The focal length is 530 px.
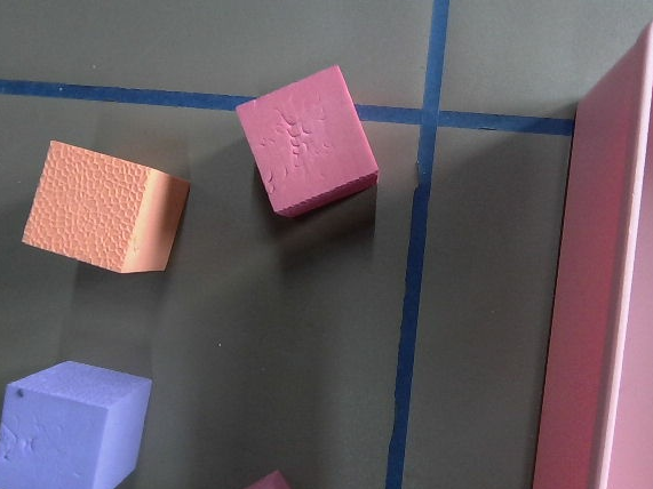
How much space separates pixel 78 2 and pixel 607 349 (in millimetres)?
377

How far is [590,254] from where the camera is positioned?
27.0 centimetres

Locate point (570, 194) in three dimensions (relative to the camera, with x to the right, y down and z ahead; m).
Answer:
(0.145, -0.030, 0.316)

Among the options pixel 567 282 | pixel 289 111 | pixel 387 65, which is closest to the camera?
pixel 289 111

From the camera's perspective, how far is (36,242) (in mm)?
289

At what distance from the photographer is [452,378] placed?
1.082ft

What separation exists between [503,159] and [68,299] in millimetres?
297

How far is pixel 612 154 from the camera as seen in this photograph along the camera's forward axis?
0.25m

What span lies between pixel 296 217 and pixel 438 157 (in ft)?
0.32

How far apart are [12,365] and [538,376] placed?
34.2 cm

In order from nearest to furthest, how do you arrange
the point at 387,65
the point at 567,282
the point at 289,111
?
the point at 289,111
the point at 567,282
the point at 387,65

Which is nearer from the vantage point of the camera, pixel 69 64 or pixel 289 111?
pixel 289 111

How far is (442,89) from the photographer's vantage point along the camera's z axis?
331mm

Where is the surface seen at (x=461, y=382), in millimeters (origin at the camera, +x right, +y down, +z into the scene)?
(84, 85, 329)

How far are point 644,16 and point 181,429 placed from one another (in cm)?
38.9

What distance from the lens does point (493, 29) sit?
328mm

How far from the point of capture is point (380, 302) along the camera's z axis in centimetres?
33.4

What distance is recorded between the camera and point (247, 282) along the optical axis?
1.120 feet

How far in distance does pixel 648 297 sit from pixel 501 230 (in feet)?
0.31

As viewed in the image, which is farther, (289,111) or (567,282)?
(567,282)

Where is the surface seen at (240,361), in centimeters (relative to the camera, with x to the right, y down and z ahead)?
(-5.5, 7.5, 34.2)

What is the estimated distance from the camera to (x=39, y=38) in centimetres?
35.4
